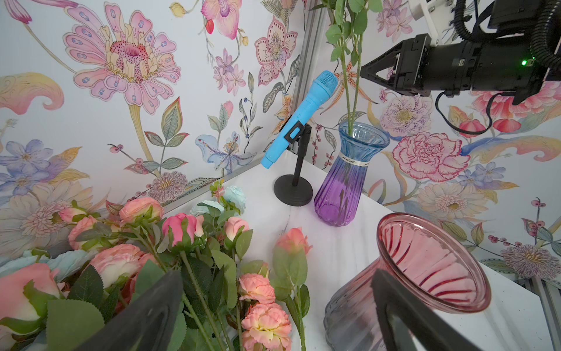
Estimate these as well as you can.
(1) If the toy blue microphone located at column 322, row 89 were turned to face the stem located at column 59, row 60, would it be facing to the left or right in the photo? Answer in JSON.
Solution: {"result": "left"}
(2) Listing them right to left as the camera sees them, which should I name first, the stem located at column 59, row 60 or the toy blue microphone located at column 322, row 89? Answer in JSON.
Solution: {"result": "the toy blue microphone"}
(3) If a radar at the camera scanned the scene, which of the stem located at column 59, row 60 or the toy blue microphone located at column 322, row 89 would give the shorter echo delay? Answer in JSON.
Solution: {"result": "the stem"}
